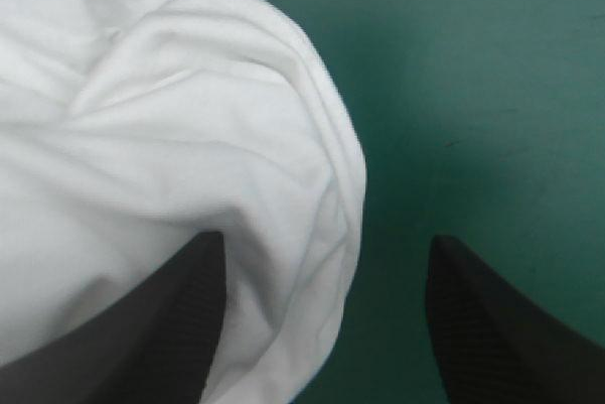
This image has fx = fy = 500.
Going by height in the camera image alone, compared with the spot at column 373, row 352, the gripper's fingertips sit higher.
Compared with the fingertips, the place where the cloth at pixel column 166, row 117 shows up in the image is higher.
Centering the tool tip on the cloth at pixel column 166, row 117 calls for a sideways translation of 4 cm left.
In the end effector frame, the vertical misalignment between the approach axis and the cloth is 4 cm up.
